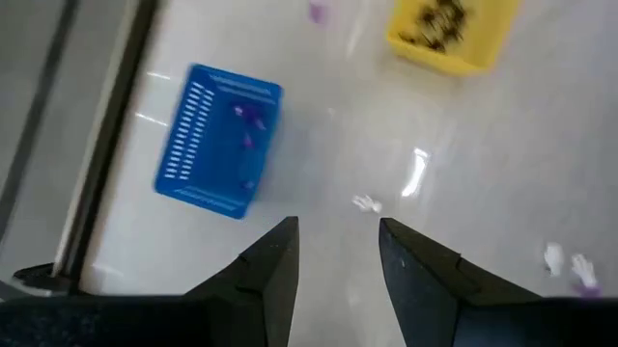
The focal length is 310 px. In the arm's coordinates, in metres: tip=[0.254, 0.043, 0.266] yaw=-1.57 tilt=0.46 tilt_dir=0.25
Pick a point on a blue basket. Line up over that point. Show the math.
Blue basket: pixel (226, 120)
Going straight down, the gripper lands at: (349, 212)
Error right in the picture ≈ -0.153 m
Error up in the picture ≈ 0.119 m
Picture right, in the arm's axes = (cos(yaw), sin(yaw)) = (cos(-1.57), sin(-1.57)) = (0.001, -1.000)
Picture up, in the arm's axes = (-sin(yaw), cos(yaw)) = (1.000, 0.001)
Move = error right × picture right + error up × picture up = -0.153 × (0.001, -1.000) + 0.119 × (1.000, 0.001) = (0.119, 0.153) m
New position = tip + move = (0.254, 0.043) + (0.119, 0.153) = (0.373, 0.196) m
Length of the move = √(0.119² + 0.153²) = 0.194 m
Lined up before the move (within 0.02 m)? 0.194 ≥ 0.02, so no
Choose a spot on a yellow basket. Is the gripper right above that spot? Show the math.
Yellow basket: pixel (490, 17)
Going straight down, the gripper lands at: (349, 212)
Error right in the picture ≈ 0.165 m
Error up in the picture ≈ 0.222 m
Picture right, in the arm's axes = (cos(yaw), sin(yaw)) = (cos(-1.57), sin(-1.57)) = (0.001, -1.000)
Picture up, in the arm's axes = (-sin(yaw), cos(yaw)) = (1.000, 0.001)
Move = error right × picture right + error up × picture up = 0.165 × (0.001, -1.000) + 0.222 × (1.000, 0.001) = (0.222, -0.165) m
New position = tip + move = (0.254, 0.043) + (0.222, -0.165) = (0.476, -0.122) m
Length of the move = √(0.222² + (-0.165)²) = 0.277 m
Lined up (within 0.02 m)? 0.277 ≥ 0.02, so no
